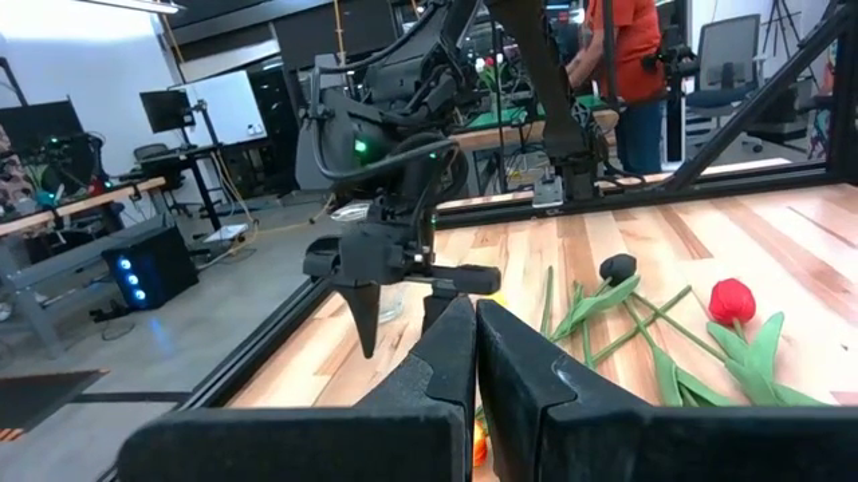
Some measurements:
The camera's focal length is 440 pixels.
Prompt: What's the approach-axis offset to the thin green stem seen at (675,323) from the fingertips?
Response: 24.8 centimeters.

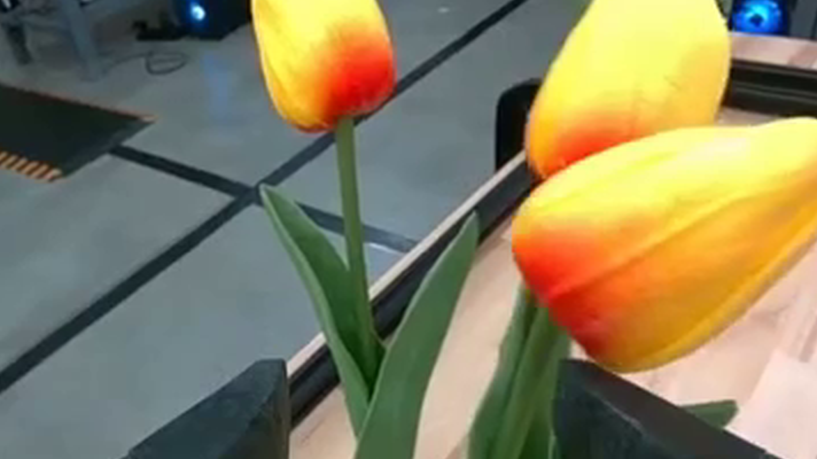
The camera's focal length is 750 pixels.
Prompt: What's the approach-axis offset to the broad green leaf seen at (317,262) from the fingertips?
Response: 7.8 centimeters.

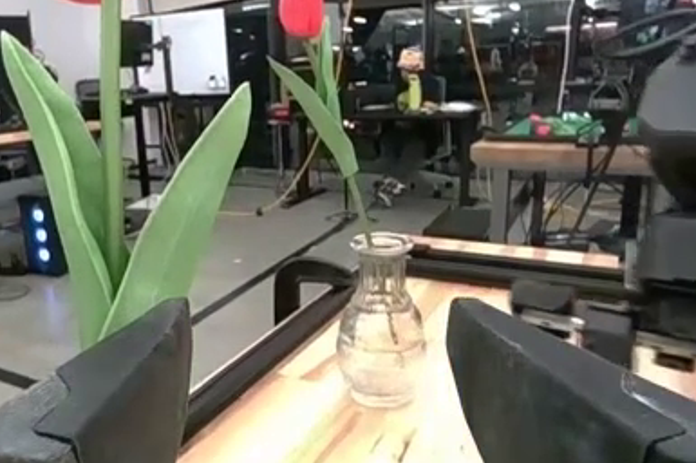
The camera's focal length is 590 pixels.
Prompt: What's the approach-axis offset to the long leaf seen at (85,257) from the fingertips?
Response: 1.4 centimeters.

